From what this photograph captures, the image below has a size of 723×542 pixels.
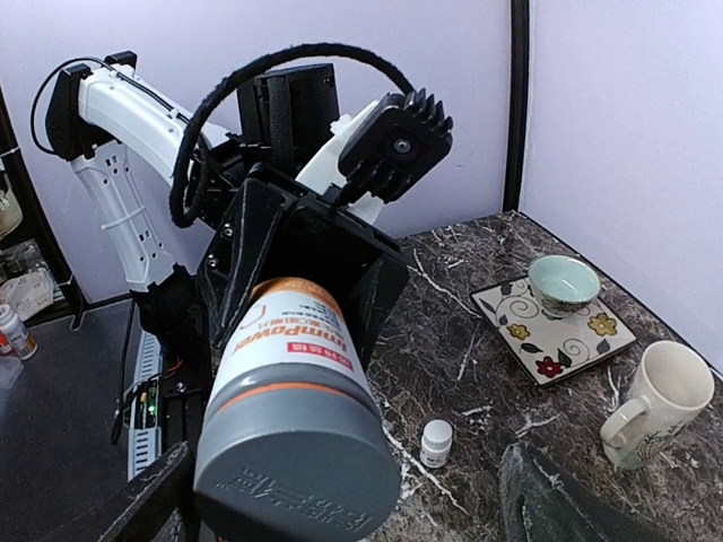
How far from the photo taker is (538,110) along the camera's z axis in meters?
0.726

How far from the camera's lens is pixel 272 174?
0.659ft

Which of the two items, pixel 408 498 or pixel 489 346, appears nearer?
pixel 408 498

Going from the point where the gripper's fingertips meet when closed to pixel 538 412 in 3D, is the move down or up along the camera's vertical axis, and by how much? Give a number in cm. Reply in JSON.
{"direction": "down", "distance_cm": 12.5}

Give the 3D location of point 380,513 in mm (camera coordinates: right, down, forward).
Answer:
(7, 61, 85)

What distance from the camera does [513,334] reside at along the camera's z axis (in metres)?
0.526

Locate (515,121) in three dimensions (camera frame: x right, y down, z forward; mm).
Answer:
(373, -341, 779)

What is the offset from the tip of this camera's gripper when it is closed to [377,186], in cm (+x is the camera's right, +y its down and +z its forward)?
(1.2, -9.2, 8.6)

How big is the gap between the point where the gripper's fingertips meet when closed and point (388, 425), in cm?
37.7

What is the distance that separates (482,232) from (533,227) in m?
0.123

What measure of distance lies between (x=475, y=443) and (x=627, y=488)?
200 millimetres

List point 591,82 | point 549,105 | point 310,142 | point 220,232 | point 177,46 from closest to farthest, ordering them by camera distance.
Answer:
point 220,232, point 310,142, point 177,46, point 591,82, point 549,105

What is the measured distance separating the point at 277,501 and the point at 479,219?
0.831 m

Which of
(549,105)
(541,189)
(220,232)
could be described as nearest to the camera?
(220,232)

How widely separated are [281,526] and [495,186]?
36.16 inches

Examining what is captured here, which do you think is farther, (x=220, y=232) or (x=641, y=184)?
(x=641, y=184)

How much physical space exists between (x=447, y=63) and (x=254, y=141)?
1.920 feet

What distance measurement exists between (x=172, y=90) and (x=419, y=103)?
0.564 meters

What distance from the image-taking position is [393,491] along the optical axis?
0.275 ft

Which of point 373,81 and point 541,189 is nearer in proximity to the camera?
point 373,81

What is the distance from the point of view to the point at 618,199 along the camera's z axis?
0.587m

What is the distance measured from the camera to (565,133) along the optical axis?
67.2 centimetres

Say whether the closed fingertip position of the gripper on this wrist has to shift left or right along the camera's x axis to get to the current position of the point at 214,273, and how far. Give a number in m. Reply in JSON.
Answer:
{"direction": "left", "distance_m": 0.070}

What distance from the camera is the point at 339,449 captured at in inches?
3.06

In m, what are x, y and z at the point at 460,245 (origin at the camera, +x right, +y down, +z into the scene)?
(0.218, -0.053, 0.751)

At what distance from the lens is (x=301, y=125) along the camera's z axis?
9.48 inches

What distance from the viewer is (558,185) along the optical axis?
2.408 ft
